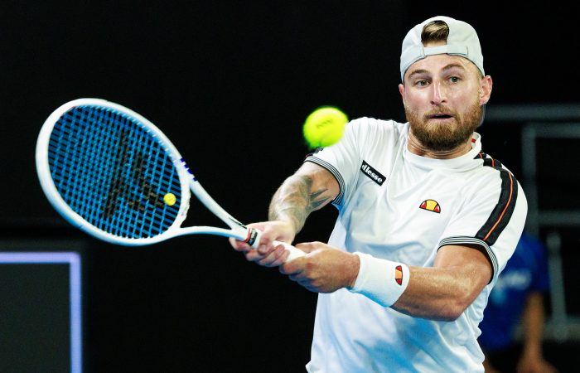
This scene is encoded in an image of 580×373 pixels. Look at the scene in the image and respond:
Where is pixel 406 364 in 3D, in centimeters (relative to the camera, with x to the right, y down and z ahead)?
(36, 55, 595)

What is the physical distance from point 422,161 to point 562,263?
6.45 meters

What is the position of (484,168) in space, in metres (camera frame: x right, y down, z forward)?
(0.63, -0.06, 6.18)

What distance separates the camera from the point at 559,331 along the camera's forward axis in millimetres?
11828

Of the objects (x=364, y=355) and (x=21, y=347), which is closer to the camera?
(x=364, y=355)

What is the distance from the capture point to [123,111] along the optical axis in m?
5.35

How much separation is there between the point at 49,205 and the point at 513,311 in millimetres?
2837

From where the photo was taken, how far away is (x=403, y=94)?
253 inches

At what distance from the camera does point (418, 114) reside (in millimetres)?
6172

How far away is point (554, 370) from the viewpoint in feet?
34.6

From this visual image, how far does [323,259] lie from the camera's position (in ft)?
16.2

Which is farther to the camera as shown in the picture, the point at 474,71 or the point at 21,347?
the point at 21,347

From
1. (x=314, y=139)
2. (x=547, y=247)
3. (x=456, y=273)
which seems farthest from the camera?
(x=547, y=247)

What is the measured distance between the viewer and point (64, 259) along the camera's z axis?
299 inches

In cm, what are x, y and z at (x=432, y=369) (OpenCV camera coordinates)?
(45, 57, 597)

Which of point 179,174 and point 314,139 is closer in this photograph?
point 179,174

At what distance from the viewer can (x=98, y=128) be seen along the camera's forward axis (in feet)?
18.4

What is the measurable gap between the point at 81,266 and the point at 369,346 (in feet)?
6.78

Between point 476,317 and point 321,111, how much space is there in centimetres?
92

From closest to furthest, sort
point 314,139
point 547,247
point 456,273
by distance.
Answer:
point 456,273
point 314,139
point 547,247

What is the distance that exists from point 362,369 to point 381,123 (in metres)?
1.00

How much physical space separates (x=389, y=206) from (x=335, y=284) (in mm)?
1132

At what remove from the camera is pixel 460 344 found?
19.8 feet
